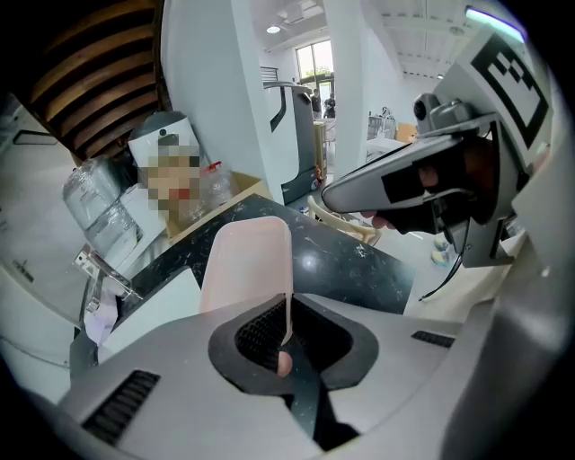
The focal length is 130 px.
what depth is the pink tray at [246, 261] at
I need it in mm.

143 mm

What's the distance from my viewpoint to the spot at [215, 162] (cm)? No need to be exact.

112 cm

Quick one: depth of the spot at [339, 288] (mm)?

206 mm

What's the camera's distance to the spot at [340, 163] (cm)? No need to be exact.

123 cm

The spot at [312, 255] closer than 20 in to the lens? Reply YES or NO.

YES

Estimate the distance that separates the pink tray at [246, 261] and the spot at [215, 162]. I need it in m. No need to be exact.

1.35 m

